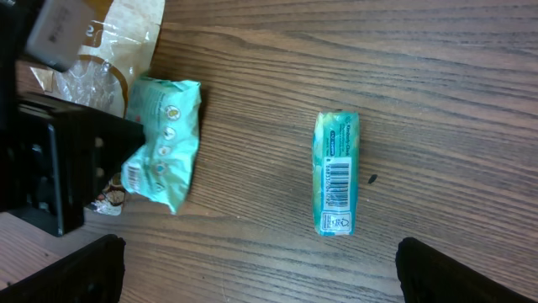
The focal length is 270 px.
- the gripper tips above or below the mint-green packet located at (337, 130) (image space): below
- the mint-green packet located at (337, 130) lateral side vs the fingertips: right
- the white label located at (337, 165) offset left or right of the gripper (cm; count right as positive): 4.1
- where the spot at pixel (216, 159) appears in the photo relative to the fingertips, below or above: above
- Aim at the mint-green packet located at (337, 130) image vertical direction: up
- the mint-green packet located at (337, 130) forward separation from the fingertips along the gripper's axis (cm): 7.8
